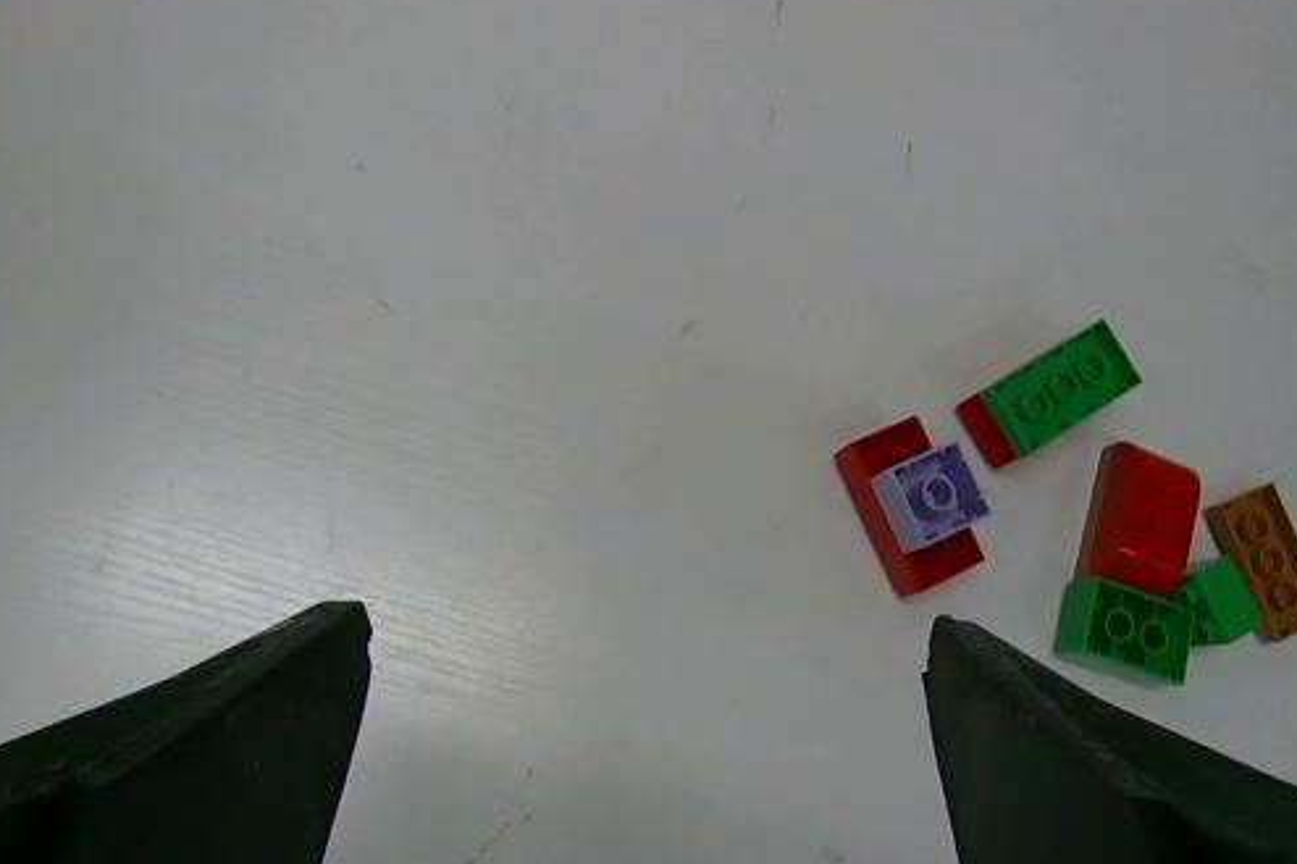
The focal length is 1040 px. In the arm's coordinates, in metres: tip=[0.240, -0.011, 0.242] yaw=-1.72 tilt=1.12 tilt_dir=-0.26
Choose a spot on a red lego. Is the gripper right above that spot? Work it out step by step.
Red lego: at (1146, 497)
Where the gripper would land: (516, 702)
Offset right in the image ≈ 0.247 m
Offset up in the image ≈ 0.086 m
Image right, in the arm's axes = (cos(yaw), sin(yaw)) = (cos(-1.72), sin(-1.72)) = (-0.149, -0.989)
Image up, in the arm's axes = (-sin(yaw), cos(yaw)) = (0.989, -0.149)
Move = offset right * image right + offset up * image up = 0.247 * (-0.149, -0.989) + 0.086 * (0.989, -0.149) = (0.048, -0.257) m
New position = tip + move = (0.240, -0.011) + (0.048, -0.257) = (0.288, -0.268) m
Length of the move = sqrt(0.048^2 + (-0.257)^2) = 0.261 m
Lined up (within 0.02 m)? 0.261 >= 0.02, so no
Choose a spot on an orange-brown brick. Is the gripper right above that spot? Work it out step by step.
Orange-brown brick: at (1251, 523)
Where the gripper would land: (516, 702)
Offset right in the image ≈ 0.314 m
Offset up in the image ≈ 0.083 m
Image right, in the arm's axes = (cos(yaw), sin(yaw)) = (cos(-1.72), sin(-1.72)) = (-0.149, -0.989)
Image up, in the arm's axes = (-sin(yaw), cos(yaw)) = (0.989, -0.149)
Move = offset right * image right + offset up * image up = 0.314 * (-0.149, -0.989) + 0.083 * (0.989, -0.149) = (0.035, -0.323) m
New position = tip + move = (0.240, -0.011) + (0.035, -0.323) = (0.275, -0.334) m
Length of the move = sqrt(0.035^2 + (-0.323)^2) = 0.325 m
Lined up (within 0.02 m)? 0.325 >= 0.02, so no
